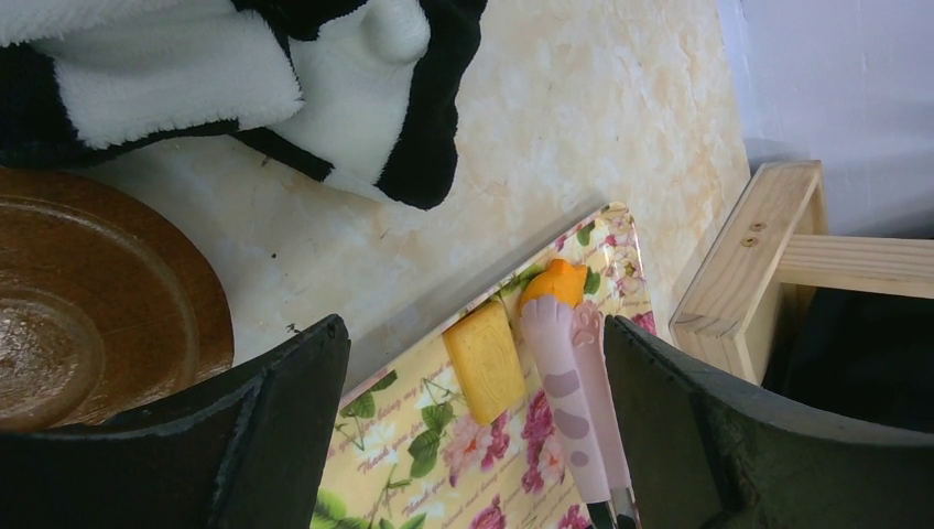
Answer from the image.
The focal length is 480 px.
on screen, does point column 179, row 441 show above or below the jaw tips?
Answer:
below
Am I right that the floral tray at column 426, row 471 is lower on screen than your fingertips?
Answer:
yes
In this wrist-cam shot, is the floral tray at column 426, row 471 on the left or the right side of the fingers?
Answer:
left
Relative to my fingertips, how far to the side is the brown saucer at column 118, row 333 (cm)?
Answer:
left by 10.6 cm
